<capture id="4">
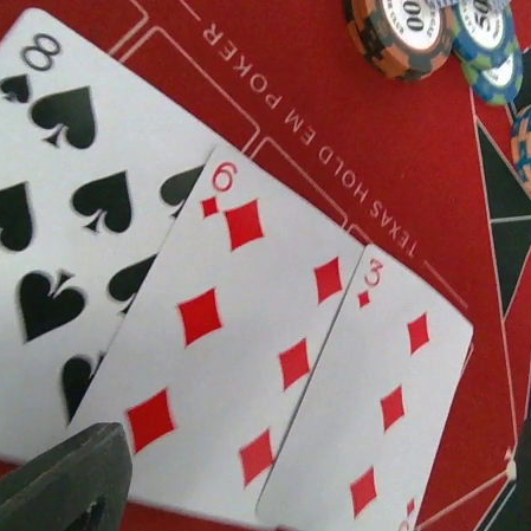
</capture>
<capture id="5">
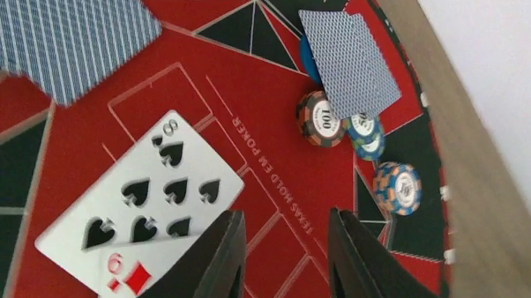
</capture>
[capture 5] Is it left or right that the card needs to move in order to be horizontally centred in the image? Right
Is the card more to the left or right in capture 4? Right
